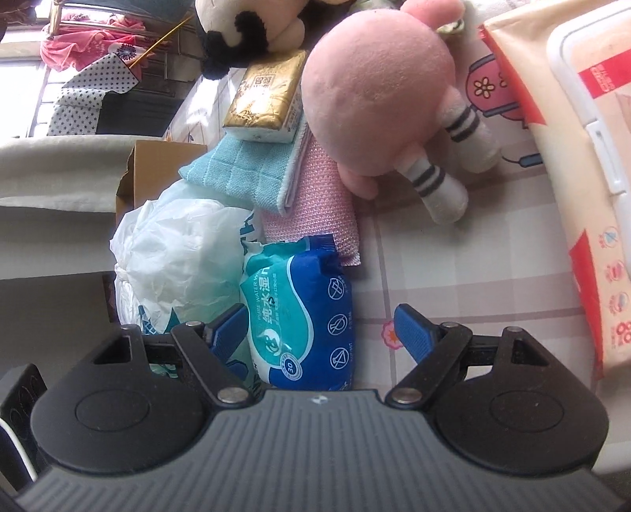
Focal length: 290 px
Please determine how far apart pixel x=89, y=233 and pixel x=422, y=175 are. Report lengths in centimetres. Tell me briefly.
Best guess: 121.5 cm.
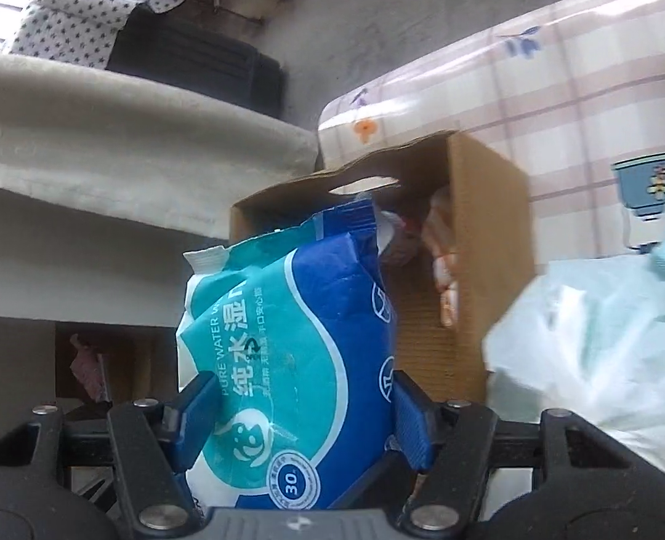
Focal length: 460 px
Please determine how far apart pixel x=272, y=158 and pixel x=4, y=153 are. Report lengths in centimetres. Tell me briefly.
Best guess: 64.1 cm.
